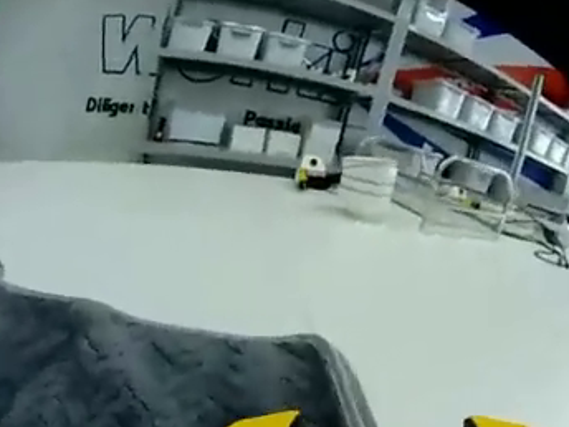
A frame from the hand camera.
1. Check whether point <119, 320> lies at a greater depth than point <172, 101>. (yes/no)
No.
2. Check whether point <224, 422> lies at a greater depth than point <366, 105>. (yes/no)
No.
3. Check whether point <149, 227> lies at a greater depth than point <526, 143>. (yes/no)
No.
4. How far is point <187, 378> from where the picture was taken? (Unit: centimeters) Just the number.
19.0
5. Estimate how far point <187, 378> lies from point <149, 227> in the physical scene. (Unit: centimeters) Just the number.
33.2
